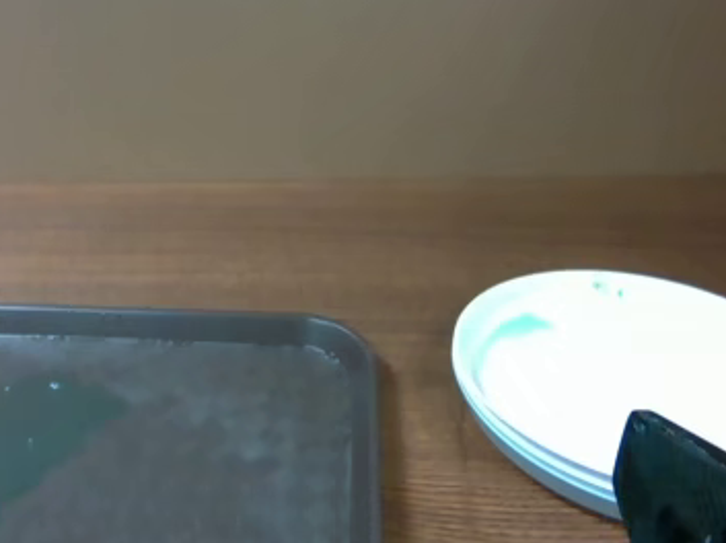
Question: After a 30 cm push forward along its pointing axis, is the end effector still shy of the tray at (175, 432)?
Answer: no

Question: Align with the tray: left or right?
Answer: Easy: left.

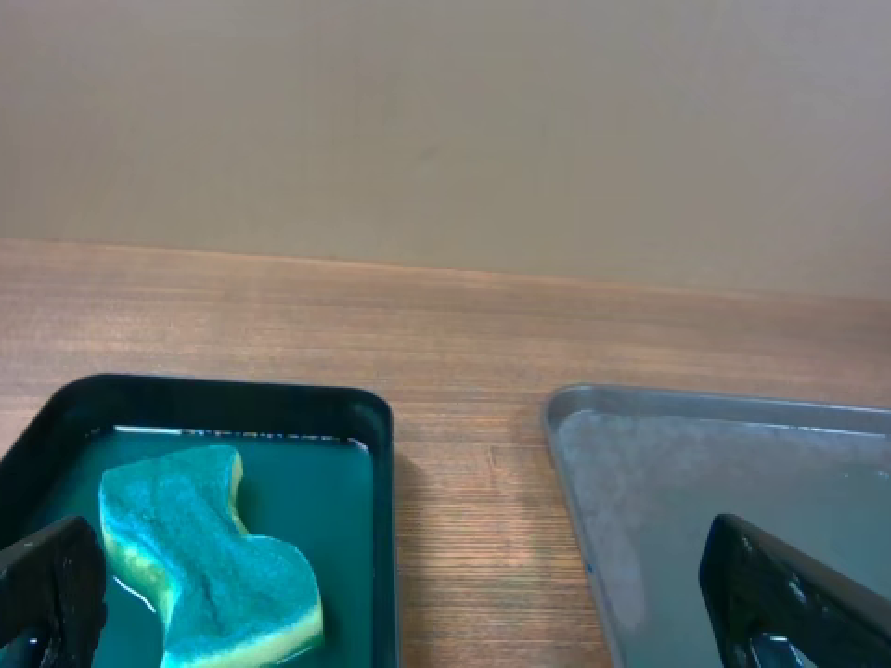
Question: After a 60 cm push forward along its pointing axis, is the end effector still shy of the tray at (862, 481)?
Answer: no

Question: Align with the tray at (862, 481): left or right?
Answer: Easy: right.

